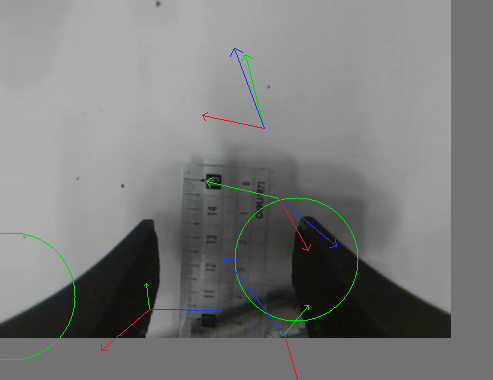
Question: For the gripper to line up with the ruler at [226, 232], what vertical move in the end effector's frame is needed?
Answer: Down 0.003m

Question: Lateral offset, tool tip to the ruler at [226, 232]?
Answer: Right 0.001m

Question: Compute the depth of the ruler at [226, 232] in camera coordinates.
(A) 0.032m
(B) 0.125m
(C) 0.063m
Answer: (B) 0.125m

